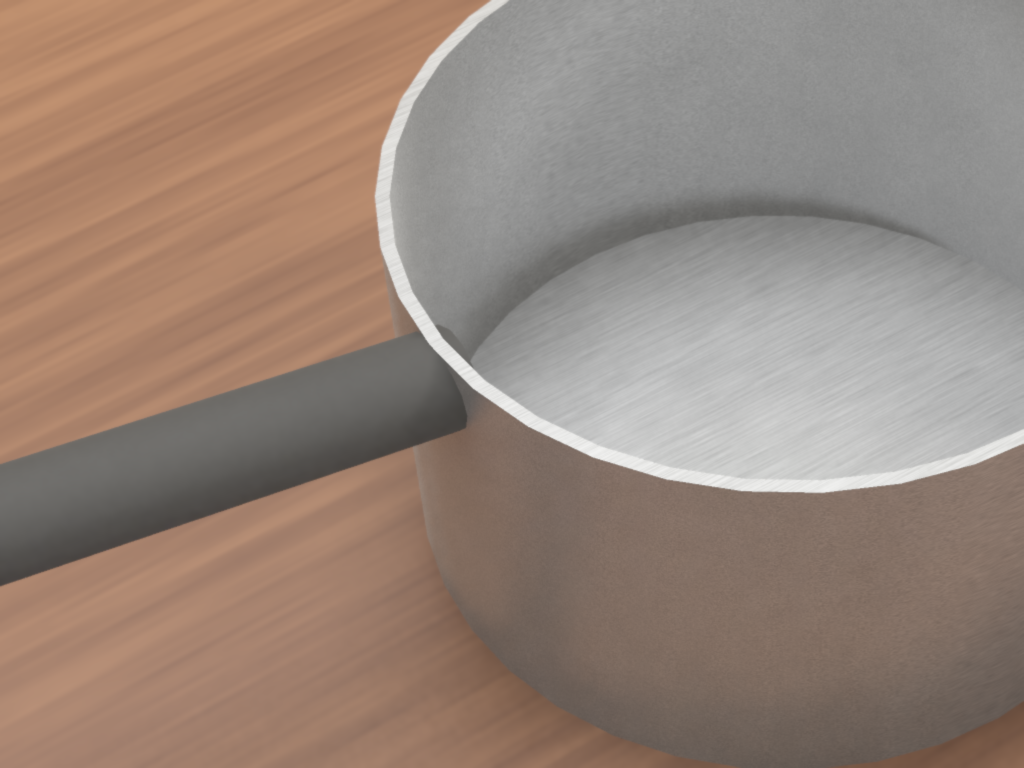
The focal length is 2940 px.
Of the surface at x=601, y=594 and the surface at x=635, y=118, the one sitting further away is the surface at x=635, y=118.
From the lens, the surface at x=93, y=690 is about sixty-five centimetres away.
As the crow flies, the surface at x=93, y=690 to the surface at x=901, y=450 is nineteen centimetres.
